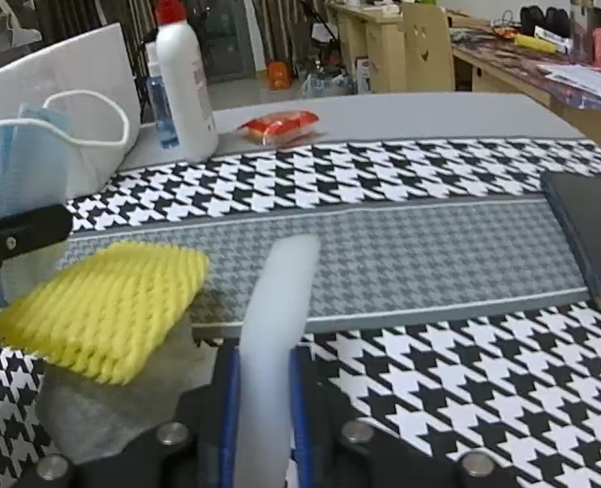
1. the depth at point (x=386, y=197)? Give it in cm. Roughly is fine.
Close to 31 centimetres.
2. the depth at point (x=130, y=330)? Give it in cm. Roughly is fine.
Close to 14 centimetres.
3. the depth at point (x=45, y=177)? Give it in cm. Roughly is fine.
Close to 16 centimetres.
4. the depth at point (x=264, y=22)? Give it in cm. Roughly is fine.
Close to 328 centimetres.
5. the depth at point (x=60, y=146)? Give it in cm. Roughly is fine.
Close to 16 centimetres.
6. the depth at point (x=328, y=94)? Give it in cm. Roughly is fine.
Close to 244 centimetres.
